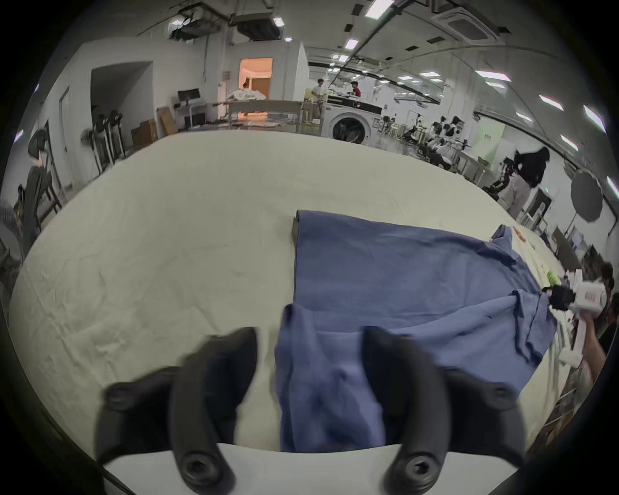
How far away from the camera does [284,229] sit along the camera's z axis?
0.788 ft

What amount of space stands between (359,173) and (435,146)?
208.00 inches

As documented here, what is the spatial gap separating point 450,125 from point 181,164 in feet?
18.036

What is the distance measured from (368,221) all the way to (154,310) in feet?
0.957

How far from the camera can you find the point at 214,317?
0.471 ft

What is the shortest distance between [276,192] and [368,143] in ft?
6.161

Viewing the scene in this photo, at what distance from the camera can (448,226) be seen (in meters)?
0.330

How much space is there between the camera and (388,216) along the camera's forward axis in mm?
306

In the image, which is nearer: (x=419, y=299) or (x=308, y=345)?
(x=308, y=345)

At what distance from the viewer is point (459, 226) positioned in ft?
1.124

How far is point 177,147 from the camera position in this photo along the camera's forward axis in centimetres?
50.8

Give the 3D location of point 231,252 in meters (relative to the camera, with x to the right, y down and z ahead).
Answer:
(-0.090, 0.006, 0.199)

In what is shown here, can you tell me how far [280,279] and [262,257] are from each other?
0.036m

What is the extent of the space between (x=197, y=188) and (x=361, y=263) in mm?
316

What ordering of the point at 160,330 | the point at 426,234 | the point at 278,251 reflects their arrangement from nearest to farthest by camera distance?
the point at 160,330, the point at 278,251, the point at 426,234

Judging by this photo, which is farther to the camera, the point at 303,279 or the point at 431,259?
the point at 431,259

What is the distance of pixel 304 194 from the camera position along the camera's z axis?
314 millimetres

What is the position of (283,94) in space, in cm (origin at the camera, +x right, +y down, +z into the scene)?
(-87.5, -516.9, 468.9)

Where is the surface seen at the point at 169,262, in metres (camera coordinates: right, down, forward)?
(-0.165, 0.017, 0.174)

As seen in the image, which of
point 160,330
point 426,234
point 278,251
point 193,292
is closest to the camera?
point 160,330

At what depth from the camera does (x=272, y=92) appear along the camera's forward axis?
182.74 inches

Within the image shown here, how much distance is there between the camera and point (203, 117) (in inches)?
157.45

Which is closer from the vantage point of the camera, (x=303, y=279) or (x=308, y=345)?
(x=308, y=345)
